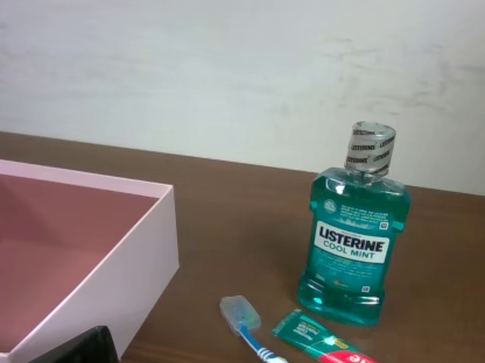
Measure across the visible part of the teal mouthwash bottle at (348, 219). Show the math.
Real size ≈ 7.0 cm
Opposite edges: (312, 210), (400, 232)
Size in pixels = √((400 − 312)² + (232 − 210)²) = 91 px
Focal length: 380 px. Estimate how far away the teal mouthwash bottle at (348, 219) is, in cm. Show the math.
Depth = focal length × real size / size in pixels = 380 × 7.0 / 91 = 29.2 cm
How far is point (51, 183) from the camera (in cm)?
34.7
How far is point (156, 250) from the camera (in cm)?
32.4
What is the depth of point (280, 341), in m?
0.313
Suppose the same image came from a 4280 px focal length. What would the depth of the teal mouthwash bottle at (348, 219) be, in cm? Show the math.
Depth = focal length × real size / size in pixels = 4280 × 7.0 / 91 = 329.2 cm
